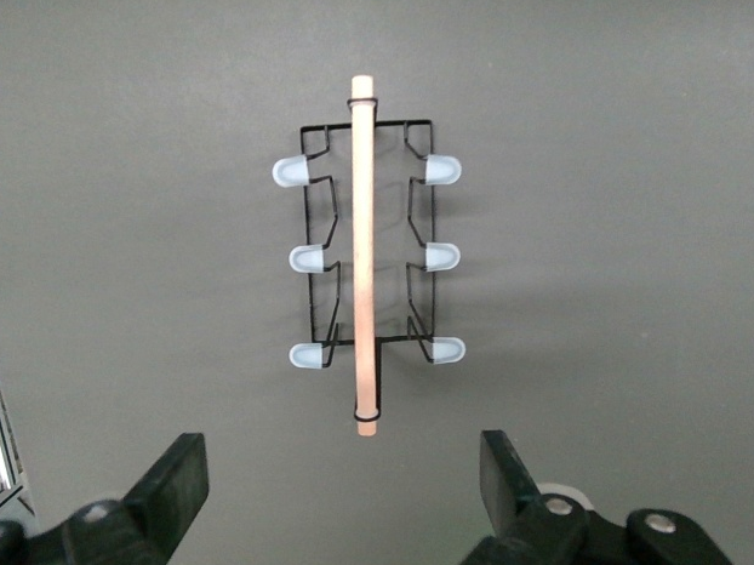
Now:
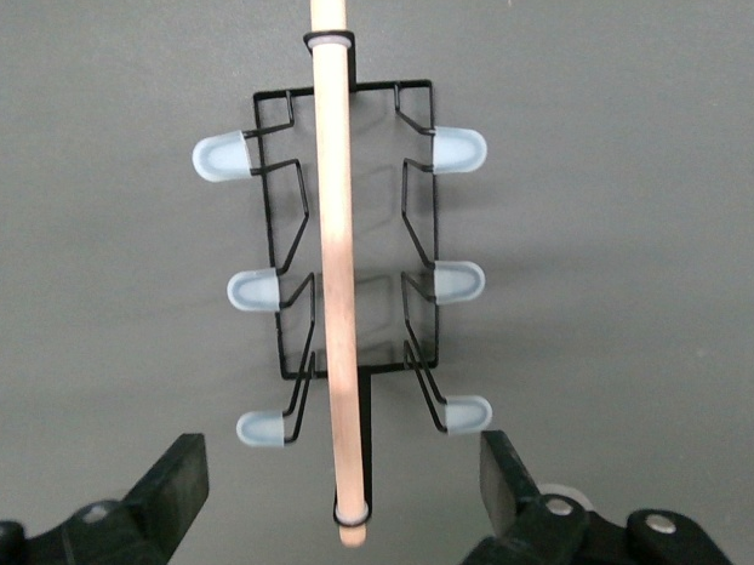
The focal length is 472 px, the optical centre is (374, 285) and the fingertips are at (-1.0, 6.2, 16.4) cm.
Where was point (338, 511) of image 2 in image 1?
[358, 411]
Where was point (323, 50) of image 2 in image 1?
[358, 109]
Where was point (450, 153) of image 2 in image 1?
[437, 171]
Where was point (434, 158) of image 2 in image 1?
[426, 174]
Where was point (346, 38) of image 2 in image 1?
[373, 101]
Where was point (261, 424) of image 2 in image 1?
[306, 352]
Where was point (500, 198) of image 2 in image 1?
[482, 208]
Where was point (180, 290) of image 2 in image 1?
[237, 272]
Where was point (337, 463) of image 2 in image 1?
[358, 377]
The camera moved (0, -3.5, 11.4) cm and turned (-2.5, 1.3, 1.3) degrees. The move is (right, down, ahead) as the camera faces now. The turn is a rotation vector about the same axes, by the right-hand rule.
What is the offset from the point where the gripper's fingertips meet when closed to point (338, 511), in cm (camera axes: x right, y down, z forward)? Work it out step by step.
Match in image 1: (358, 411)
Lens distortion: small
Corrected for the turn = (358, 411) rotated by (2.5, -1.3, -1.3) degrees = (350, 390)
Disparity in y = 390 − 511 = -121 px
Pixels from centre = 390 − 285 = 105 px
Depth = (focal length × move down − pixels from centre × move ahead) ÷ disparity = (472 × (-3.5) − 105 × 11.4) ÷ (-121) = (-1652 − 1197) ÷ (-121) = -2849 ÷ (-121) = 23.5 cm
Right of the camera = (x − centre x) × depth ÷ focal length = (338 − 374) × 23.5 ÷ 472 = -1.8 cm
Down from the camera = (y − centre y) × depth ÷ focal length = (511 − 285) × 23.5 ÷ 472 = 11.3 cm
From the fingertips = (right, down, depth) − fingertips = (-1.8, 11.3, 23.5) − (-1.0, 6.2, 16.4) = (-0.8, 5.1, 7.1) cm
Is that point where the fingertips would close? no
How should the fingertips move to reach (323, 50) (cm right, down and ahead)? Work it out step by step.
Match in image 1: (358, 109)
Lens distortion: small
Corrected for the turn = (358, 109) rotated by (2.5, -1.3, -1.3) degrees = (343, 85)
Disparity in y = 85 − 50 = 35 px
Pixels from centre = 85 − 285 = -200 px
Depth = (focal length × move down − pixels from centre × move ahead) ÷ disparity = (472 × (-3.5) − (-200) × 11.4) ÷ 35 = (-1652 − (-2280)) ÷ 35 = 628 ÷ 35 = 17.9 cm
Right of the camera = (x − centre x) × depth ÷ focal length = (323 − 374) × 17.9 ÷ 472 = -1.9 cm
Down from the camera = (y − centre y) × depth ÷ focal length = (50 − 285) × 17.9 ÷ 472 = -8.9 cm
From the fingertips = (right, down, depth) − fingertips = (-1.9, -8.9, 17.9) − (-1.0, 6.2, 16.4) = (-0.9, -15.1, 1.5) cm
Is that point where the fingertips would close? no
